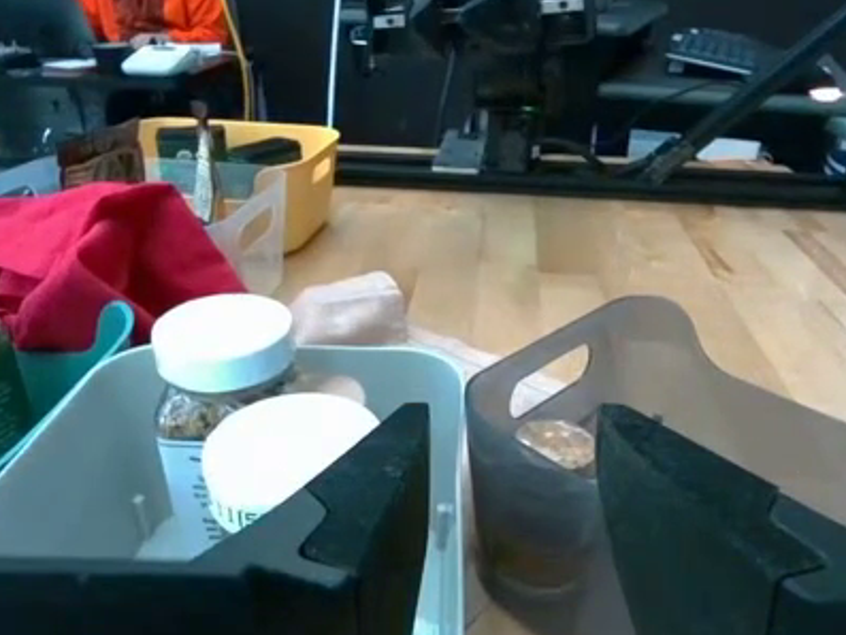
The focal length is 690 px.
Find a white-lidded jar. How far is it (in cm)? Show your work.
Pixel: (293, 433)
Opposite edges: (209, 490), (345, 399)
Size in the image = sqrt((345 - 209)^2 + (490 - 399)^2) = 164 px
True size: about 4.3 cm
Depth = focal length * true size / size in the image = 690 * 4.3 / 164 = 18.1 cm
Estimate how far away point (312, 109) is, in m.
3.369
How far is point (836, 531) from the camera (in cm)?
6.5
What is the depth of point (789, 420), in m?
0.339
